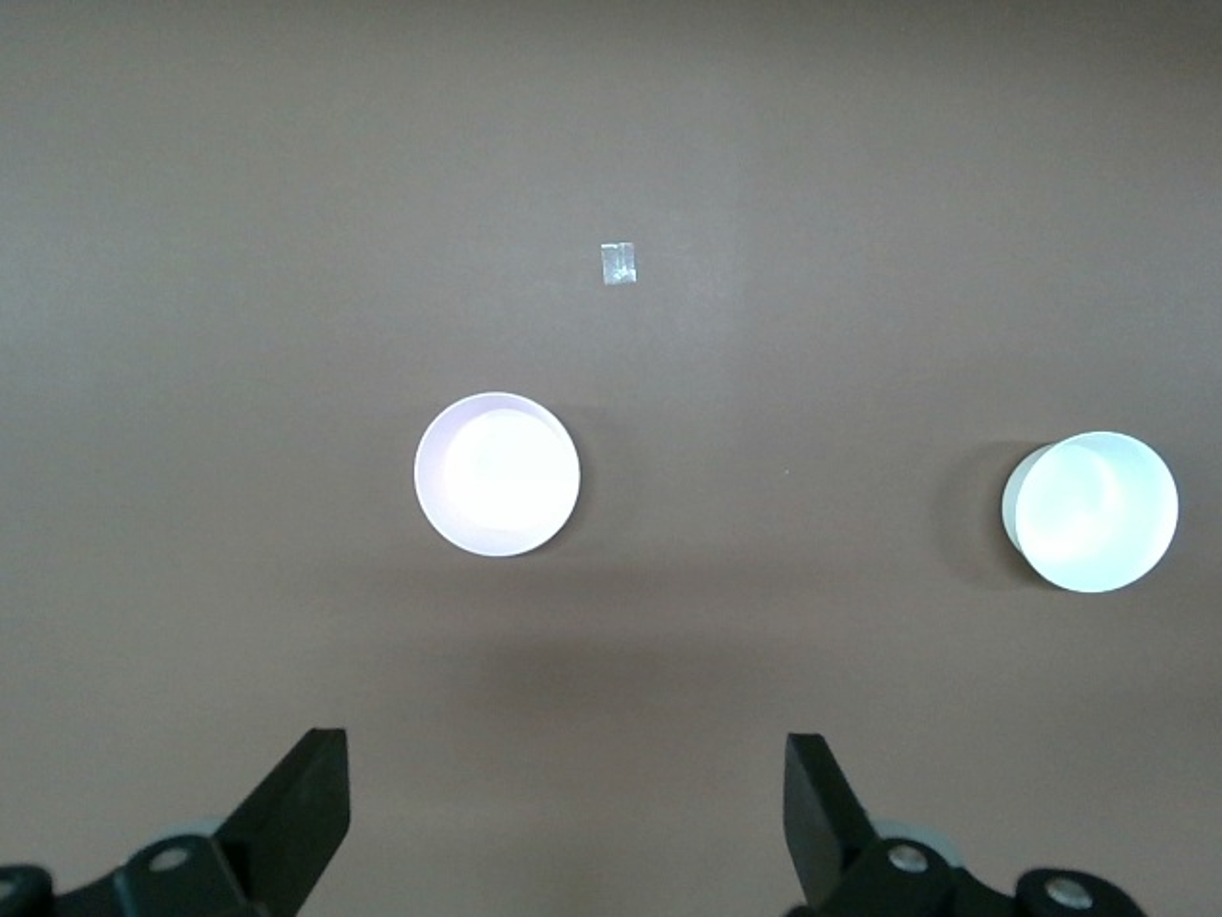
What's the camera's distance to the pink bowl at pixel <499, 476> (mm)? Roughly is fine. Answer in JSON.
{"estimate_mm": 559}
Determine whether the white bowl at pixel <1093, 514> is narrower than 210 millimetres. Answer in JSON.
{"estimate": true}
Does the pink bowl at pixel <499, 476> measure less than 300 millimetres from side to side? Answer in JSON.
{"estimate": true}
What is the depth value of the white bowl at pixel <1093, 514> (mm)? Roughly is fine. Answer in JSON.
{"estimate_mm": 568}
